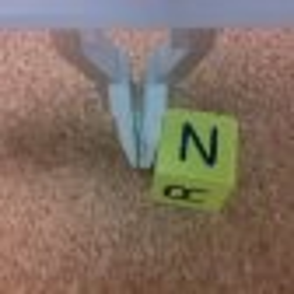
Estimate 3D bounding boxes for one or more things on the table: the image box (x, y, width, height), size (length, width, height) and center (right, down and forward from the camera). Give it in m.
- yellow-green letter cube: [150, 108, 88, 102]; [0.033, 0.031, 0.039]; [0.021, 0.008, 0.170] m

